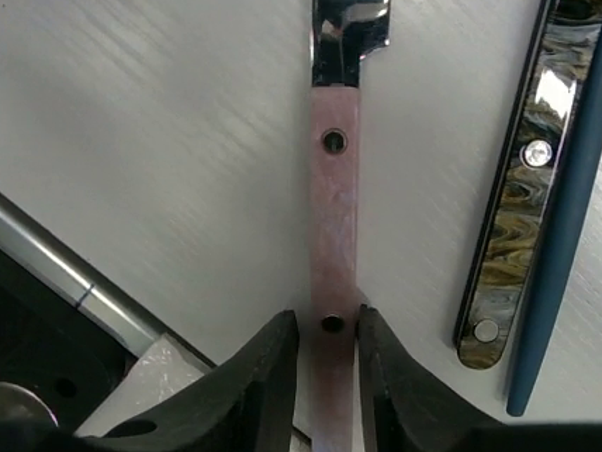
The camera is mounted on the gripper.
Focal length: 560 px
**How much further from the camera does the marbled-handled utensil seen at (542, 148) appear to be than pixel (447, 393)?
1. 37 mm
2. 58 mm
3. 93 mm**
1

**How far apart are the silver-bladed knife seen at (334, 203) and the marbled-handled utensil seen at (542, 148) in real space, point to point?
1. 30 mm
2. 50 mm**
2

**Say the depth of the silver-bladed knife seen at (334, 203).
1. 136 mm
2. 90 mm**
1

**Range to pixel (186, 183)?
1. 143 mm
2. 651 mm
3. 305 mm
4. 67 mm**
1

